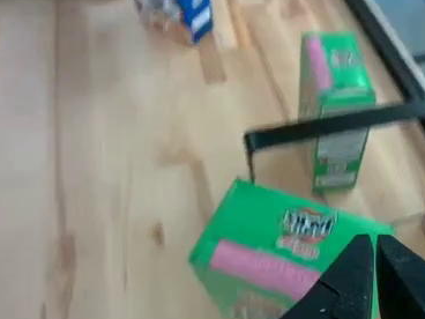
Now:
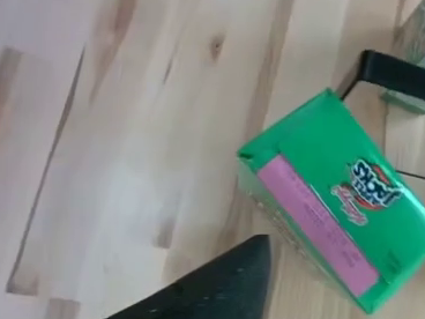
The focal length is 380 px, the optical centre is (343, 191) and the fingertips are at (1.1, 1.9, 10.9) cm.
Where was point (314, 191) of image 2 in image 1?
[264, 251]
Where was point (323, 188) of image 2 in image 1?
[271, 246]
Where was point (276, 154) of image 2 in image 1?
[218, 240]
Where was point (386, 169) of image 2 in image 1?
[315, 206]
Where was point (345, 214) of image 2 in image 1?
[299, 256]
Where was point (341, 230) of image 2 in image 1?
[301, 270]
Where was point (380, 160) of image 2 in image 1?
[306, 203]
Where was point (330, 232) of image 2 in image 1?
[293, 278]
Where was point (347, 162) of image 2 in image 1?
[279, 217]
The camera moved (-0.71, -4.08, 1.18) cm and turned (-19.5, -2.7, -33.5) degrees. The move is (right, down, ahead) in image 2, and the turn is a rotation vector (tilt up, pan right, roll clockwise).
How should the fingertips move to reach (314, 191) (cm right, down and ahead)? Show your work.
Same point in image 1: (264, 251)
Lens distortion: small
With the camera's turn undone = (264, 251) rotated by (19.5, 2.7, 33.5) degrees = (297, 78)
Parallax in y = 78 - 191 = -113 px
Pixels from centre = 78 - 191 = -113 px
Depth = (focal length * move down - pixels from centre * move ahead) / parallax = (380 * (-4.08) - (-113) * 1.18) / (-113) = (-1550.4 - (-133.34)) / (-113) = -1417.06 / (-113) = 12.5 cm
Right of the camera = (x - centre x) * depth / focal length = (314 - 343) * 12.5 / 380 = -1.0 cm
Down from the camera = (y - centre y) * depth / focal length = (191 - 191) * 12.5 / 380 = 0.0 cm
From the fingertips = (right, down, depth) - fingertips = (-1.0, 0.0, 12.5) - (1.1, 1.9, 10.9) = (-2.1, -1.9, 1.6) cm
Would closing now pinch that exact spot? no
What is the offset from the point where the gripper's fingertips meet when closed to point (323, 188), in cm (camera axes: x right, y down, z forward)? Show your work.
Same point in image 1: (271, 246)
Lens distortion: small
With the camera's turn undone = (271, 246) rotated by (19.5, 2.7, 33.5) degrees = (306, 78)
Parallax in y = 78 - 188 = -110 px
Pixels from centre = 78 - 191 = -113 px
Depth = (focal length * move down - pixels from centre * move ahead) / parallax = (380 * (-4.08) - (-113) * 1.18) / (-110) = (-1550.4 - (-133.34)) / (-110) = -1417.06 / (-110) = 12.9 cm
Right of the camera = (x - centre x) * depth / focal length = (323 - 343) * 12.9 / 380 = -0.7 cm
Down from the camera = (y - centre y) * depth / focal length = (188 - 191) * 12.9 / 380 = -0.1 cm
From the fingertips = (right, down, depth) - fingertips = (-0.7, -0.1, 12.9) - (1.1, 1.9, 10.9) = (-1.8, -2.0, 2.0) cm
Would closing now pinch that exact spot? no
